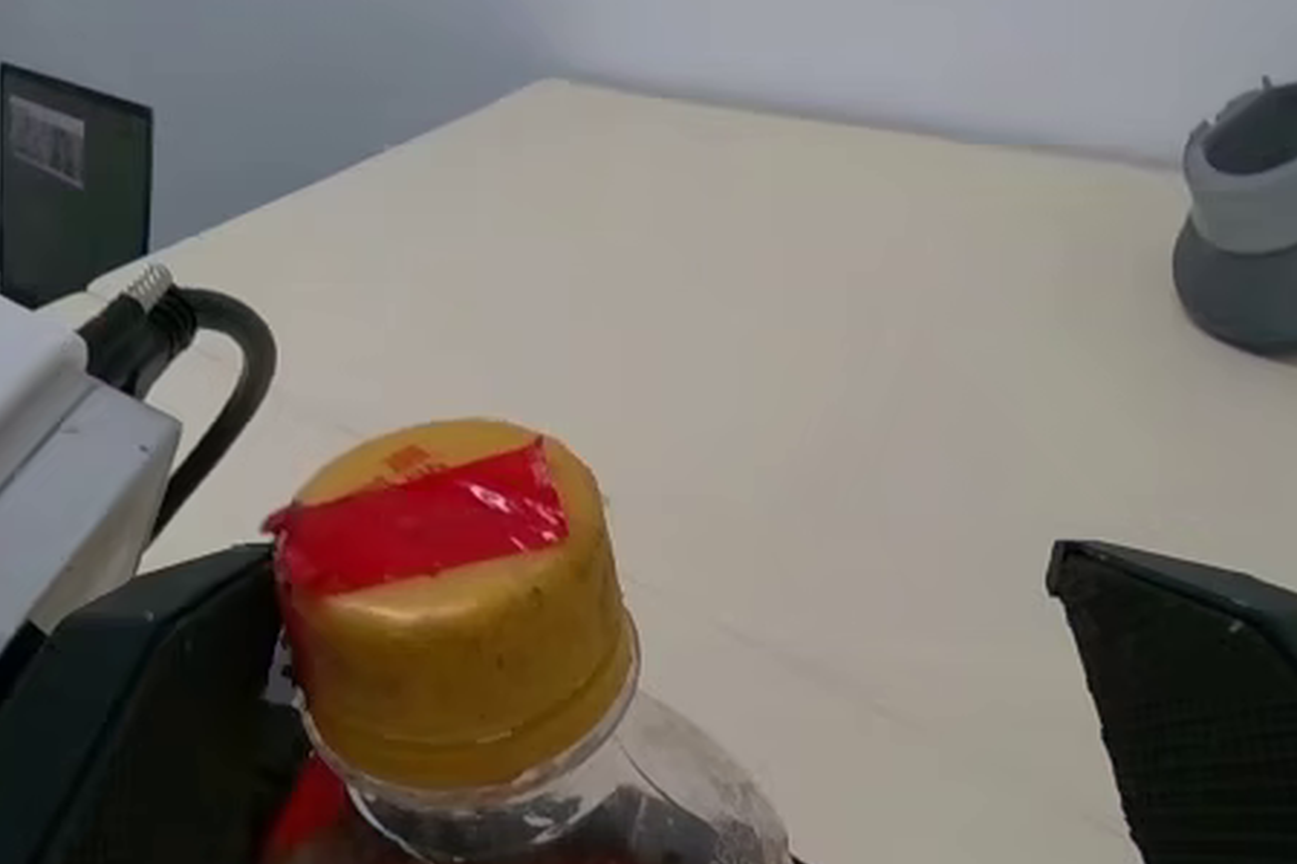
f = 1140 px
Confirm or deny: the yellowish cap is wider than 6 centimeters. Yes or no?
=> no
Find the distance between the yellowish cap and the camera. [centimetres] Round it. Digits only.
=> 9
